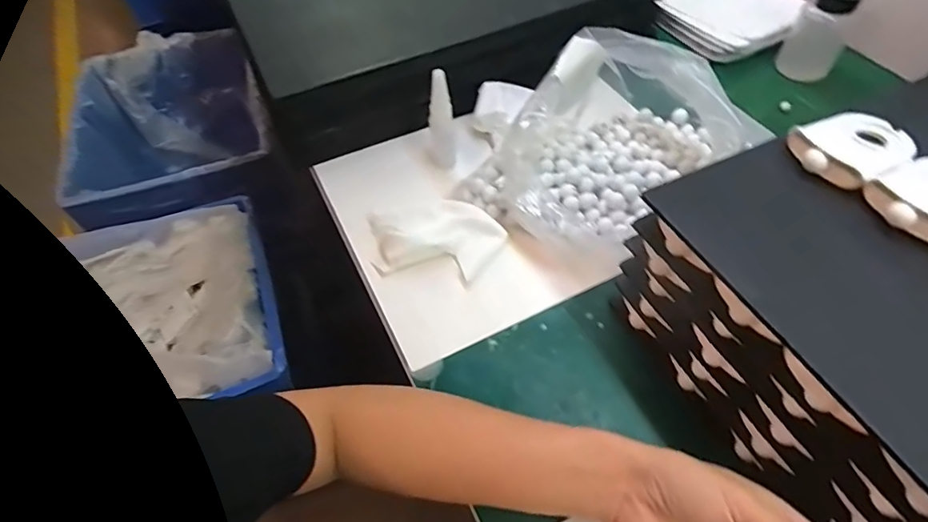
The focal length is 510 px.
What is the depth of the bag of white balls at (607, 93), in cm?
51.4
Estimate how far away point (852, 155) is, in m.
0.357
